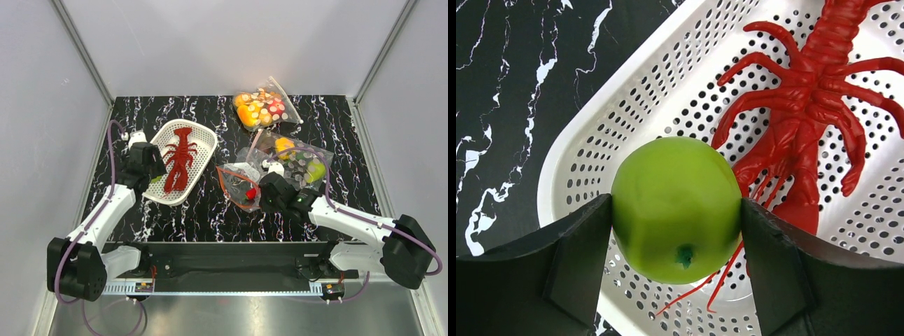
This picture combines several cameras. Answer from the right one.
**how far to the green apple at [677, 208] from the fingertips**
Roughly 0.030 m

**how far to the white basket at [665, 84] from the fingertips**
Roughly 0.125 m

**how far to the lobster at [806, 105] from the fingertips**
Roughly 0.150 m

